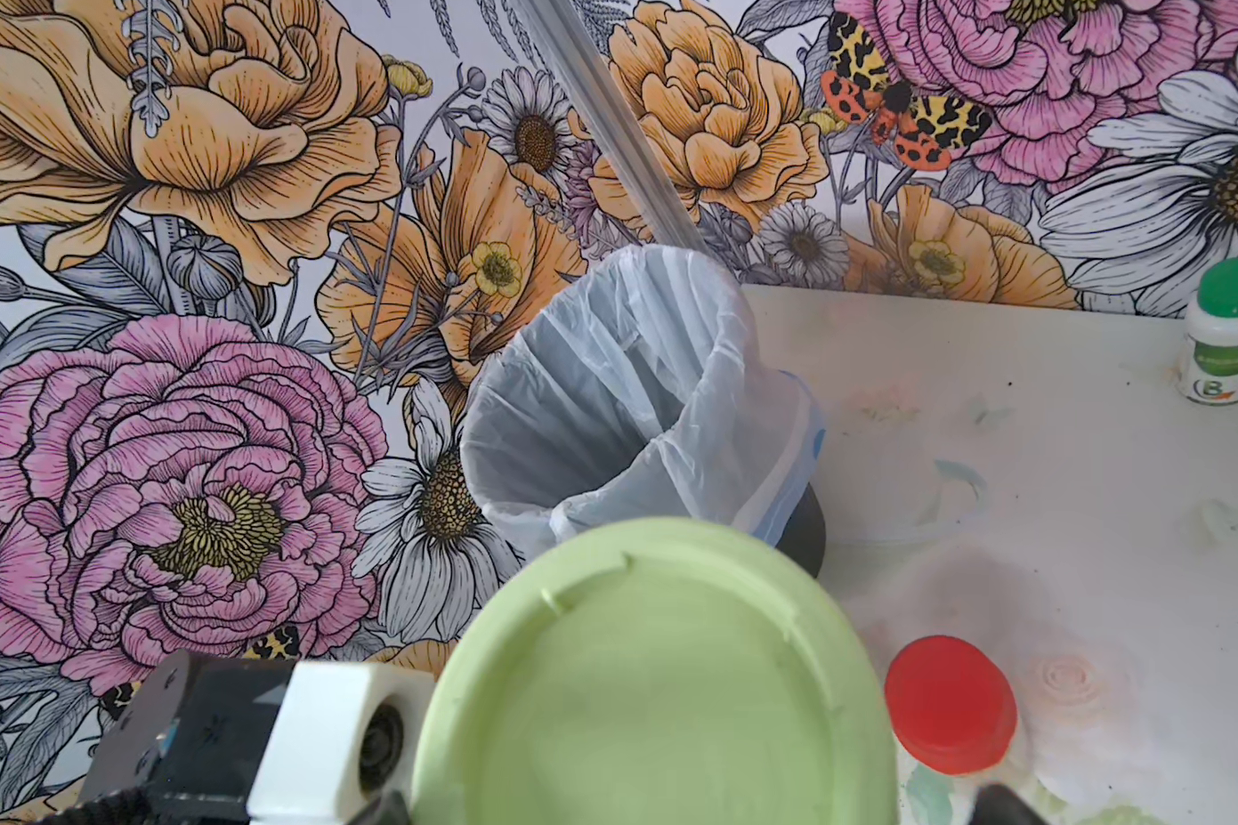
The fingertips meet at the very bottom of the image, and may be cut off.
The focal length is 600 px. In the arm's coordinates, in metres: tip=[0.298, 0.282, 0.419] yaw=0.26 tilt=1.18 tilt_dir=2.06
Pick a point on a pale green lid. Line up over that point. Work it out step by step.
Pale green lid: pixel (656, 746)
Spot straight below the gripper: (693, 813)
Error right in the picture ≈ -0.002 m
Error up in the picture ≈ 0.008 m
Picture right, in the arm's axes = (cos(yaw), sin(yaw)) = (cos(0.26), sin(0.26)) = (0.966, 0.257)
Picture up, in the arm's axes = (-sin(yaw), cos(yaw)) = (-0.257, 0.966)
Move = error right × picture right + error up × picture up = -0.002 × (0.966, 0.257) + 0.008 × (-0.257, 0.966) = (-0.004, 0.007) m
New position = tip + move = (0.298, 0.282) + (-0.004, 0.007) = (0.294, 0.289) m
Length of the move = √((-0.004)² + 0.007²) = 0.008 m
Already lined up (within 0.02 m)? 0.008 < 0.02, so yes
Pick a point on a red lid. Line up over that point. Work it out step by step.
Red lid: pixel (950, 705)
Spot straight below the gripper: (693, 813)
Error right in the picture ≈ 0.013 m
Error up in the picture ≈ 0.092 m
Picture right, in the arm's axes = (cos(yaw), sin(yaw)) = (cos(0.26), sin(0.26)) = (0.966, 0.257)
Picture up, in the arm's axes = (-sin(yaw), cos(yaw)) = (-0.257, 0.966)
Move = error right × picture right + error up × picture up = 0.013 × (0.966, 0.257) + 0.092 × (-0.257, 0.966) = (-0.011, 0.092) m
New position = tip + move = (0.298, 0.282) + (-0.011, 0.092) = (0.287, 0.374) m
Length of the move = √((-0.011)² + 0.092²) = 0.093 m
Already lined up (within 0.02 m)? 0.093 ≥ 0.02, so no
